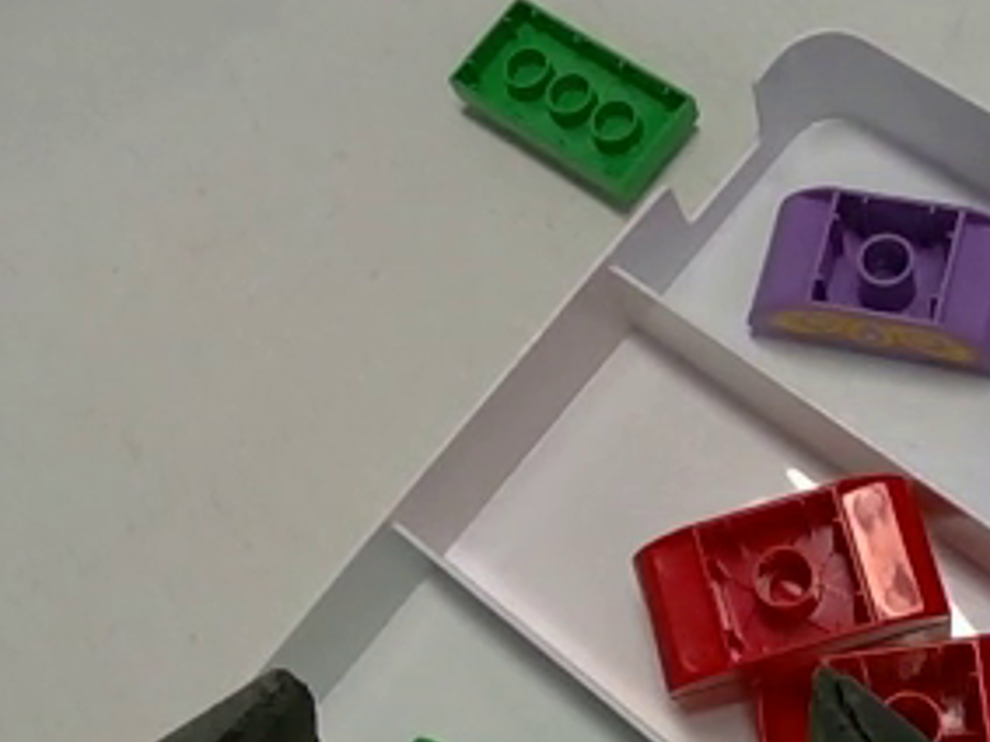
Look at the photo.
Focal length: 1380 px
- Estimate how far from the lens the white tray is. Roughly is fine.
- Maybe 0.34 m.
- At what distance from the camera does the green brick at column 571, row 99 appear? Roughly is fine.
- Approximately 0.38 m.
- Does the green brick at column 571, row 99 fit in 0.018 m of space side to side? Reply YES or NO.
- NO
